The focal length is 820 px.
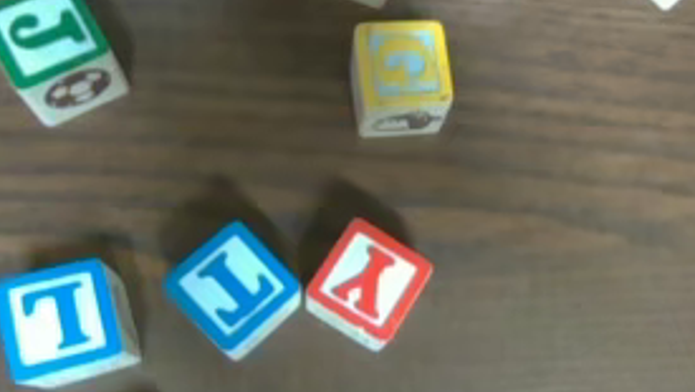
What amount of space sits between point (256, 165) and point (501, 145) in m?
0.089

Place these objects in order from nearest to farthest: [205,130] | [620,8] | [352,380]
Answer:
[352,380]
[205,130]
[620,8]

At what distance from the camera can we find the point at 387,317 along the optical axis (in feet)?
0.843

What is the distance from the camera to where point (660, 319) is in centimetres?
29.1

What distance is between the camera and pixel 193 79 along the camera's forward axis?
30.9 cm

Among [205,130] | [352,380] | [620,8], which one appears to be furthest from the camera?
[620,8]

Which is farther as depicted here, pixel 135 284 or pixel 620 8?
pixel 620 8

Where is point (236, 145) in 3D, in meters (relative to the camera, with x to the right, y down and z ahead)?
(-0.037, -0.017, 0.302)

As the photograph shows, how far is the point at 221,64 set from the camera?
0.310m

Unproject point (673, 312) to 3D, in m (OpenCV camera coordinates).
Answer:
(0.122, 0.043, 0.292)

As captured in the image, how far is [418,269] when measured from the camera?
0.262 meters

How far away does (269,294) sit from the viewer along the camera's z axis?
10.15 inches

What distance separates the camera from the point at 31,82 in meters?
0.273

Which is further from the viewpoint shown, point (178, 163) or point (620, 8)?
point (620, 8)

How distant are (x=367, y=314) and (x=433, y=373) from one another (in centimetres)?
4.3

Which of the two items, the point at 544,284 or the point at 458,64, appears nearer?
the point at 544,284

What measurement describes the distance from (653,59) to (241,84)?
0.526 ft

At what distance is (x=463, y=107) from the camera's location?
1.018ft

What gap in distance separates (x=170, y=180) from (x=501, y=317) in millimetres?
124

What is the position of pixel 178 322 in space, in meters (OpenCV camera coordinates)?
(-0.055, 0.042, 0.285)

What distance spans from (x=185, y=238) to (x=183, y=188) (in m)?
0.018

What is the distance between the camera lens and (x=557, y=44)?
0.320 m

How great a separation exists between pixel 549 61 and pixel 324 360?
14.3cm
